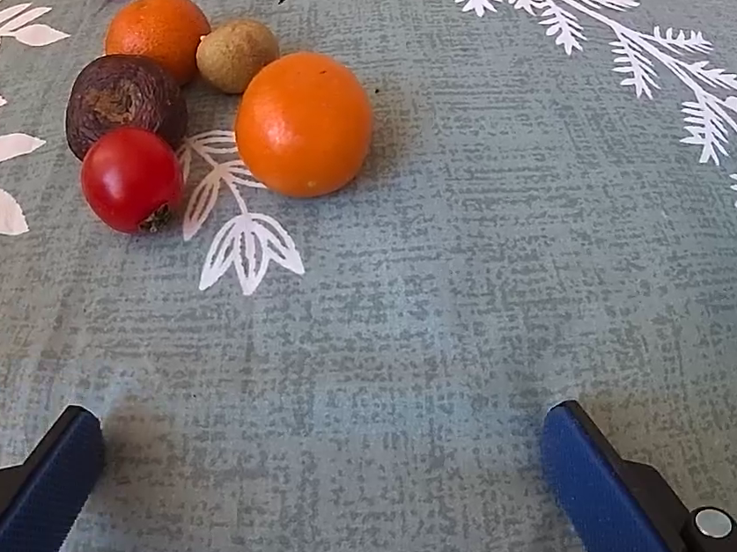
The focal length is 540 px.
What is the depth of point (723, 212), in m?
0.133
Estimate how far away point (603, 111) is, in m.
0.161
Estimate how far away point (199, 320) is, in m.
0.131
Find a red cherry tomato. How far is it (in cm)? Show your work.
Position in the image: (133, 186)
Endpoints: (98, 216), (168, 145)
Apparent size = √((168 − 98)² + (216 − 145)²) = 100 px
Real size ≈ 2.7 cm
Distance from the camera = focal length × real size ÷ apparent size = 540 × 2.7 ÷ 100 = 14.6 cm
